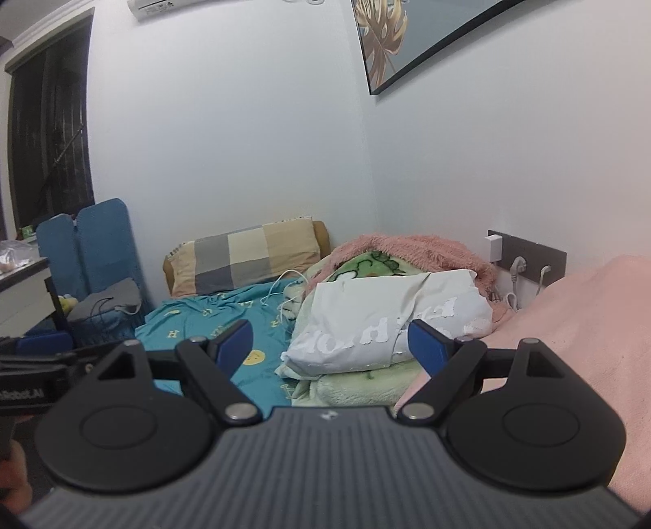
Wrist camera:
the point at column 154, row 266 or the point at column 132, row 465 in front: the point at column 132, row 465
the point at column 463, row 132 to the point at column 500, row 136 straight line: 15.1 centimetres
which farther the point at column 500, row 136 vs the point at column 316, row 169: the point at column 316, row 169
